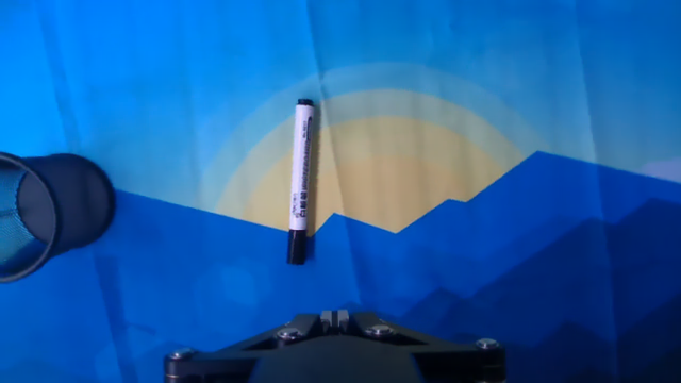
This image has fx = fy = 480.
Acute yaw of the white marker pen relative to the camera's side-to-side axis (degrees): 86
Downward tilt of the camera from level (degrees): 85
